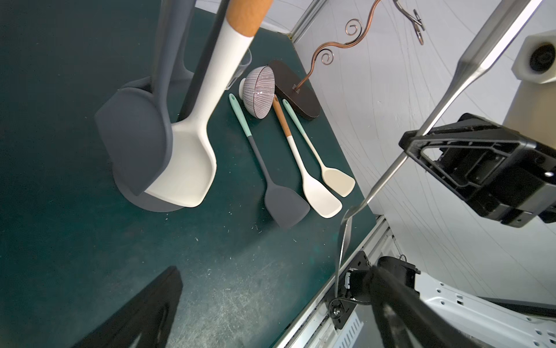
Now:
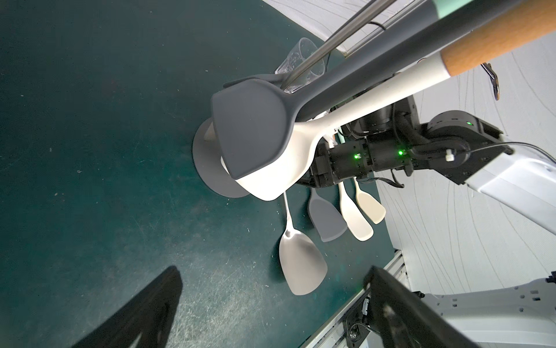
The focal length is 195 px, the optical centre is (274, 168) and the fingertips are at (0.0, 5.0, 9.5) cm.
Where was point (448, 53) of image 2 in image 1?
[228, 14]
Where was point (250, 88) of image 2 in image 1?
[120, 99]
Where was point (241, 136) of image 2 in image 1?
[128, 151]
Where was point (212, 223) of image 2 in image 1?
[151, 243]
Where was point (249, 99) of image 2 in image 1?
[123, 110]
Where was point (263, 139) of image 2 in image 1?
[147, 147]
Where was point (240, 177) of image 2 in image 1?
[142, 192]
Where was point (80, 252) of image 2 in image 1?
out of view
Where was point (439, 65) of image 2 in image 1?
[228, 28]
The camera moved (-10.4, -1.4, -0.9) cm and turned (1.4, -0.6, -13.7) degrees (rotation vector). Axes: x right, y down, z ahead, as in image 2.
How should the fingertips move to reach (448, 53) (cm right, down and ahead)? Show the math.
Same point in image 1: (228, 14)
Lens distortion: small
Corrected for the turn = (228, 14) rotated by (-1.4, 0.6, 13.7) degrees = (267, 16)
Disparity in x = 267 − 448 = -181 px
Pixels from centre = 267 − 274 = -7 px
Depth = (focal length × move right − pixels from centre × move ahead) / disparity = (195 × (-10.4) − (-7) × (-0.9)) / (-181) = (-2028 − 6.3) / (-181) = -2034.3 / (-181) = 11.2 cm
Right of the camera ≈ 10.0 cm
Down from the camera ≈ -6.1 cm
Offset = (right, down, depth) − fingertips = (10.0, -6.1, 11.2) − (0.0, 5.0, 9.5) = (10.0, -11.1, 1.7) cm
Between the fingers? no
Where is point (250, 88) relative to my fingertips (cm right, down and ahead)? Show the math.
Same point in image 1: (120, 99)
Lens distortion: small
Corrected for the turn = (120, 99) rotated by (-1.4, 0.6, 13.7) degrees = (145, 71)
Disparity in x = 145 − 250 = -105 px
Pixels from centre = 145 − 274 = -129 px
Depth = (focal length × move right − pixels from centre × move ahead) / disparity = (195 × (-10.4) − (-129) × (-0.9)) / (-105) = (-2028 − 116.1) / (-105) = -2144.1 / (-105) = 20.4 cm
Right of the camera ≈ -2.6 cm
Down from the camera ≈ -7.8 cm
Offset = (right, down, depth) − fingertips = (-2.6, -7.8, 20.4) − (0.0, 5.0, 9.5) = (-2.6, -12.8, 10.9) cm
Between the fingers? no
